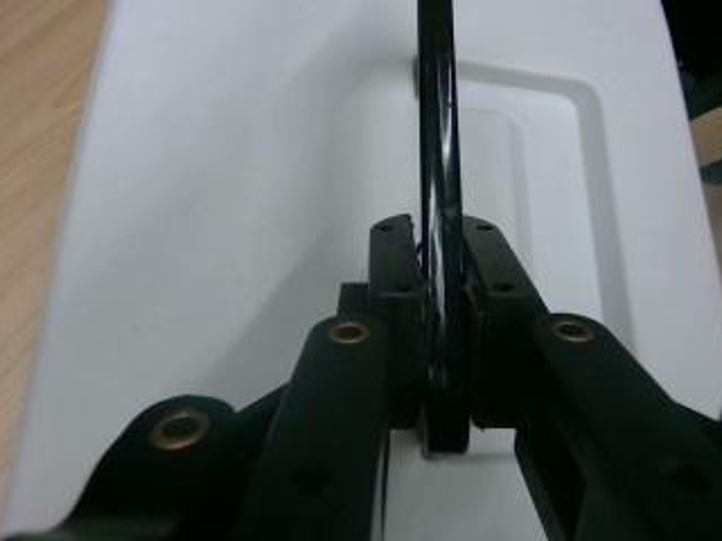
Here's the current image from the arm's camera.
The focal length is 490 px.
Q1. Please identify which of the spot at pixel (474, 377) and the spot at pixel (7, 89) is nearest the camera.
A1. spot at pixel (474, 377)

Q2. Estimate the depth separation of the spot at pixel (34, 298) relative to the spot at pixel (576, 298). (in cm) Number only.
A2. 9.1

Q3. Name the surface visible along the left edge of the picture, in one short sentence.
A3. It is a light brown surface with a wood-like grain.

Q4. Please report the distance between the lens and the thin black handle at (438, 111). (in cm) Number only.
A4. 10.1

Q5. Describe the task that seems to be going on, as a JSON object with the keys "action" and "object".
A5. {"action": "gripping", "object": "thin, shiny black bar-like item"}

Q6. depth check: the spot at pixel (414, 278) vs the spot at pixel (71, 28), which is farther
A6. spot at pixel (71, 28)

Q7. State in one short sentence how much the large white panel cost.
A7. I can't tell from the photo how much the white panel cost.

